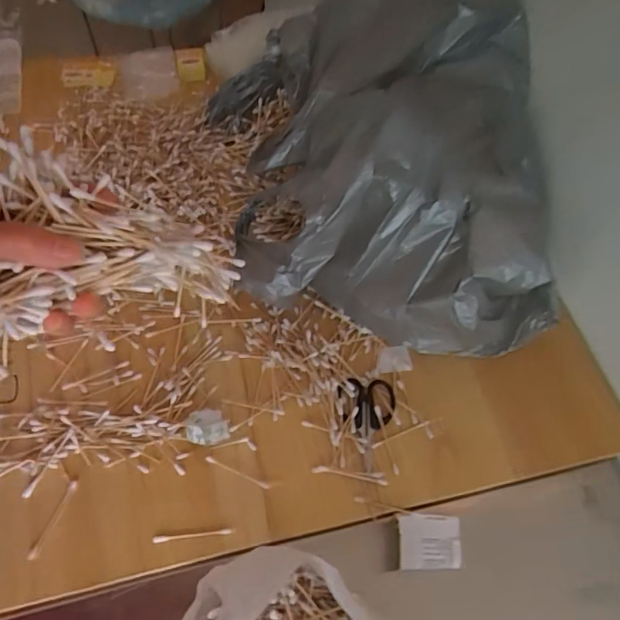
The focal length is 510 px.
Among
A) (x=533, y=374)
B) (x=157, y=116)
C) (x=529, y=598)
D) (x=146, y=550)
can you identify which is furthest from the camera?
(x=157, y=116)

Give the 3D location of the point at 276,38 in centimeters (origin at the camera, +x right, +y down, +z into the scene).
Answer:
(-4.4, -35.0, 64.9)

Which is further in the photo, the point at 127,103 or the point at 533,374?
the point at 127,103

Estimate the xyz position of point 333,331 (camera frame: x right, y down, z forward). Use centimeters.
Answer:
(2.7, 2.5, 59.7)

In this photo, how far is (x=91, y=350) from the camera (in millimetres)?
572

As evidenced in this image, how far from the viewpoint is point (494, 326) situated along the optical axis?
1.864 ft

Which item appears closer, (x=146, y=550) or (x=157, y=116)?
(x=146, y=550)

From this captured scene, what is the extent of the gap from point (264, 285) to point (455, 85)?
33.2 cm

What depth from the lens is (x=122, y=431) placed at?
52.5 centimetres

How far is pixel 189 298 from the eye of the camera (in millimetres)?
600

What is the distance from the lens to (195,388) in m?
0.55

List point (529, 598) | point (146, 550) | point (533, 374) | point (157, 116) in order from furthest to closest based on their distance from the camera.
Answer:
1. point (157, 116)
2. point (533, 374)
3. point (529, 598)
4. point (146, 550)

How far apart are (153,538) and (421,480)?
26.5 cm

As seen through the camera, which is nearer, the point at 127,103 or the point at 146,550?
the point at 146,550

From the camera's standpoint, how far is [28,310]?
0.28 metres

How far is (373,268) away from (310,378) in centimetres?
14.0

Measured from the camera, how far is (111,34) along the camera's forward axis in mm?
1047

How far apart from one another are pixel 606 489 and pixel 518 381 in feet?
0.47

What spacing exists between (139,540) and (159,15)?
0.95 meters

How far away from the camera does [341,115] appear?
473mm

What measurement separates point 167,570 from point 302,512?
0.438ft

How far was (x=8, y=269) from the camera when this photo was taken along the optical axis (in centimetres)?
27.3

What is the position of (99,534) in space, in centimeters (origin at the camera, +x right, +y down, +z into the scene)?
(-19.7, 21.0, 48.2)
